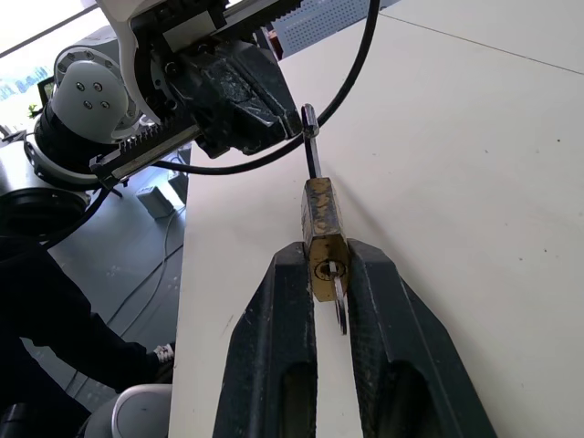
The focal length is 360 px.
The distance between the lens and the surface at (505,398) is 153 mm.
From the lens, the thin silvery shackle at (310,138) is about 117 mm away.
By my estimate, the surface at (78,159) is 252 mm from the camera.
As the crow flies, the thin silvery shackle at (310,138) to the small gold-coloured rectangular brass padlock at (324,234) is 41 mm.
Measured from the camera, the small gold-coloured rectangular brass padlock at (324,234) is 89 mm away.
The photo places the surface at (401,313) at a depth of 66 mm.
